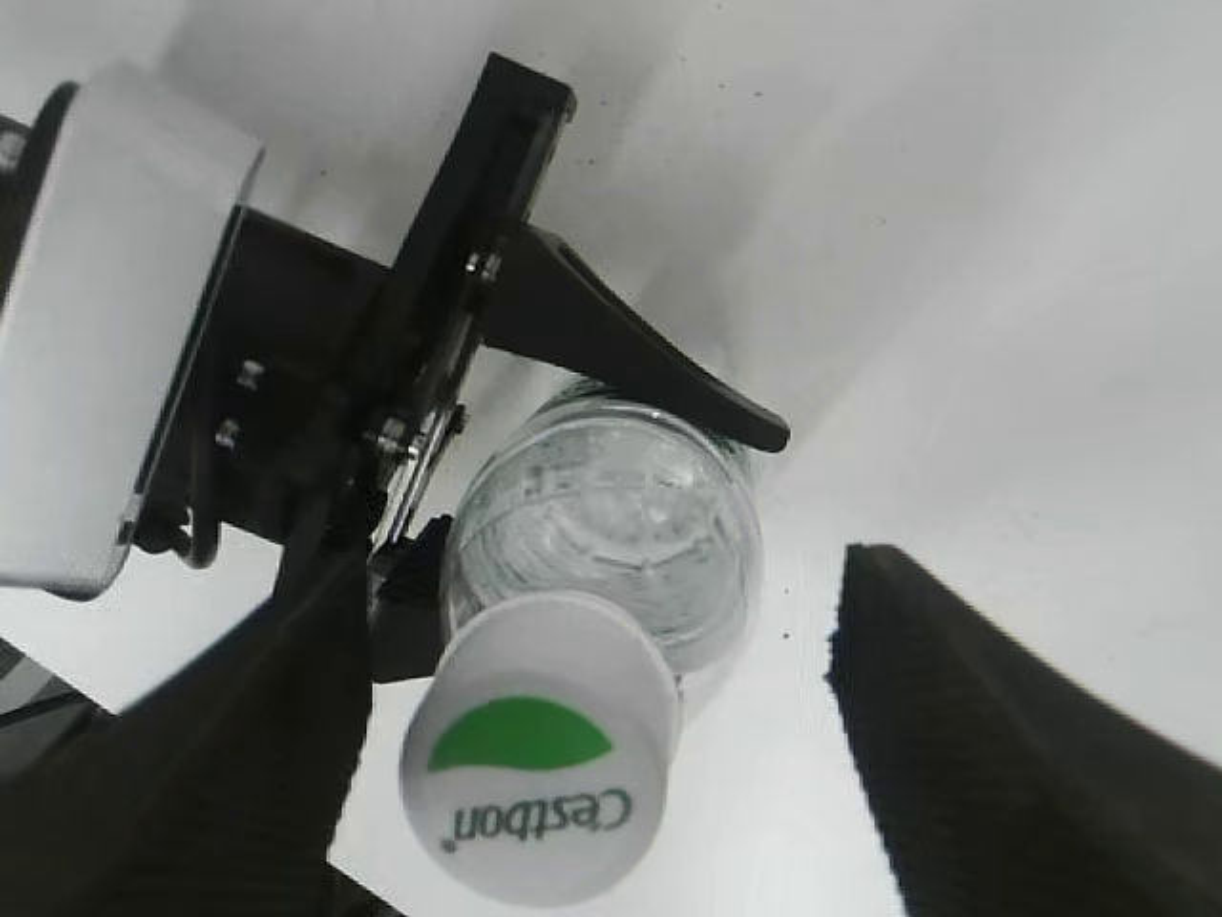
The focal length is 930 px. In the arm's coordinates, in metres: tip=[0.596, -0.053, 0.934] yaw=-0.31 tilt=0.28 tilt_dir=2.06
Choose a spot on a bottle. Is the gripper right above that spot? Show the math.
Bottle: pixel (608, 507)
Spot straight below the gripper: (606, 620)
Offset right in the image ≈ -0.010 m
Offset up in the image ≈ -0.002 m
Image right, in the arm's axes = (cos(yaw), sin(yaw)) = (cos(-0.31), sin(-0.31)) = (0.952, -0.305)
Image up, in the arm's axes = (-sin(yaw), cos(yaw)) = (0.305, 0.952)
Move = offset right * image right + offset up * image up = -0.010 * (0.952, -0.305) + (-0.002) * (0.305, 0.952) = (-0.010, 0.001) m
Target = tip + move = (0.596, -0.053) + (-0.010, 0.001) = (0.586, -0.052) m
Length of the move = sqrt((-0.010)^2 + 0.001^2) = 0.010 m
Lined up (within 0.02 m)? 0.010 < 0.02, so yes
